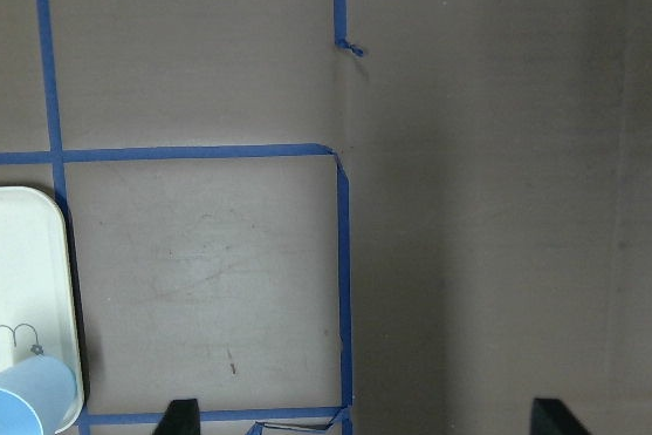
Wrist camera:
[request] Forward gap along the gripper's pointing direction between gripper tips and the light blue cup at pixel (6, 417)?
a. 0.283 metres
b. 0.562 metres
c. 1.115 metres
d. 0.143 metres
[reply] a
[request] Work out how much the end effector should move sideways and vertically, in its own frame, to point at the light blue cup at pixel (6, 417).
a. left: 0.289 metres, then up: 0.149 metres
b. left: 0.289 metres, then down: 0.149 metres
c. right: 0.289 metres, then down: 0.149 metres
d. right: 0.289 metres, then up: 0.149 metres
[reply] b
